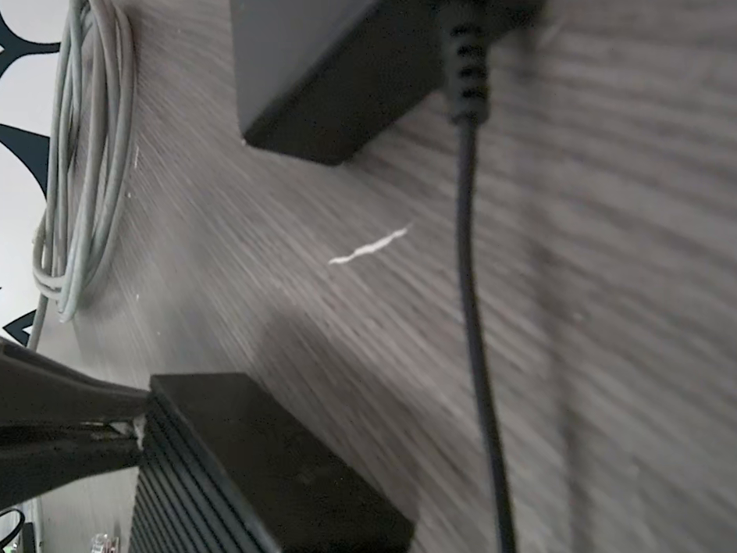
Operator: How much distance lies between the spot at column 563, row 101 and the spot at column 339, row 359, point to point? In centimetres, please.
Robot: Roughly 5.9 cm
Operator: Please compare the spot at column 315, row 330 and the spot at column 631, row 69 and say which is nearer to the camera.
Robot: The spot at column 631, row 69
Operator: What's the as-the-crow-flies distance from the spot at column 631, row 69 to the spot at column 283, row 19? In centimetres, please.
Robot: Roughly 5.3 cm
Operator: Which of the spot at column 372, row 335 and the spot at column 303, row 522 is the camera farther from?
Robot: The spot at column 372, row 335
Operator: am i right that the spot at column 563, row 101 is further from camera than the spot at column 339, row 359
Robot: No
Operator: Range to the spot at column 283, row 19? In centimetres, please.
Robot: Roughly 9.4 cm
